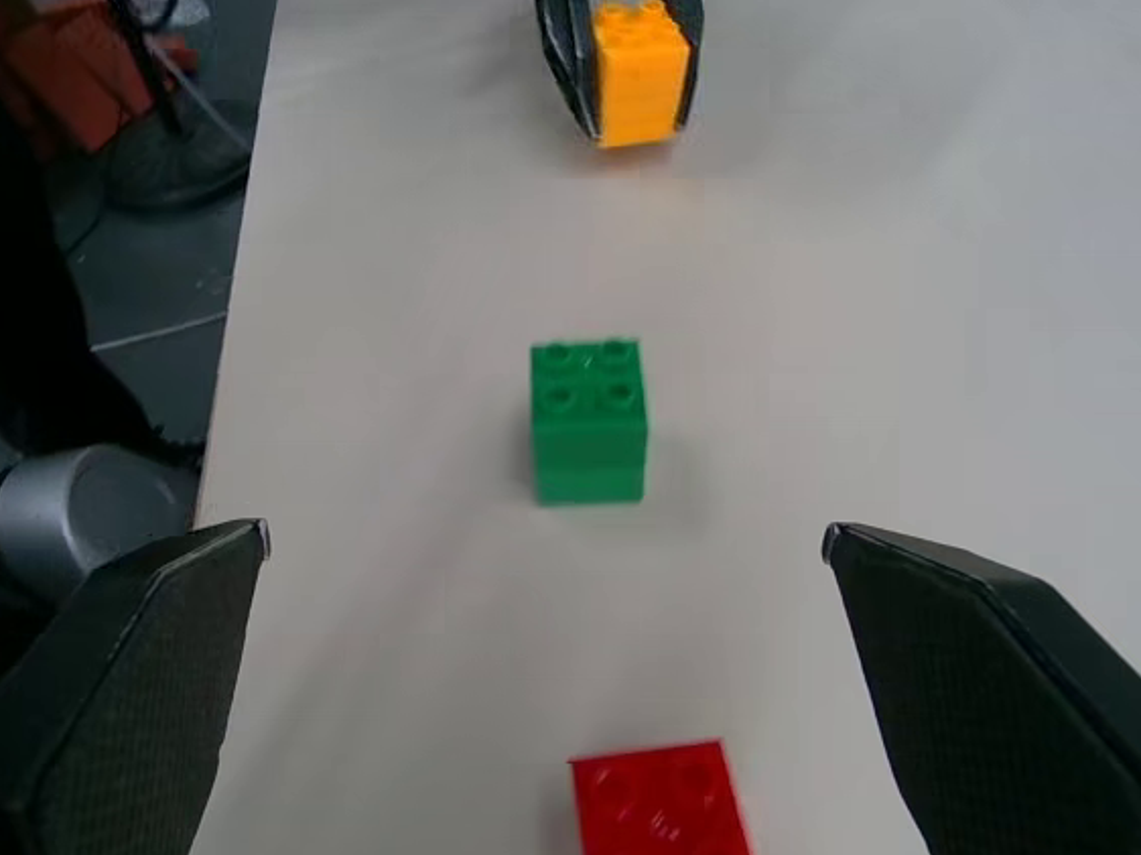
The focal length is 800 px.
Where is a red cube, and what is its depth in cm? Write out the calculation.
Position in the image: (664, 845)
Endpoints: (584, 848), (741, 826)
Apparent size = √((741 − 584)² + (848 − 826)²) = 159 px
Real size ≈ 2.8 cm
Distance from the camera = focal length × real size ÷ apparent size = 800 × 2.8 ÷ 159 = 14.1 cm
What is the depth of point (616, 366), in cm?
20.5
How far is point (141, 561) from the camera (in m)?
0.08
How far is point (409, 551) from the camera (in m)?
0.23
